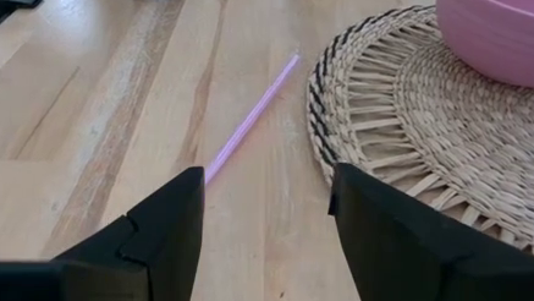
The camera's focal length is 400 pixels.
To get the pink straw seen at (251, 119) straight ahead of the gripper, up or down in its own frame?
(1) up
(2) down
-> (2) down
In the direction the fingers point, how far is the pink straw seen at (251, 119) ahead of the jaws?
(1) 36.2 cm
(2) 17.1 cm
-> (2) 17.1 cm
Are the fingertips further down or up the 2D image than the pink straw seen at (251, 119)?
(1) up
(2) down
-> (2) down
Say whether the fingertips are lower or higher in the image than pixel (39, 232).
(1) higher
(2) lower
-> (1) higher
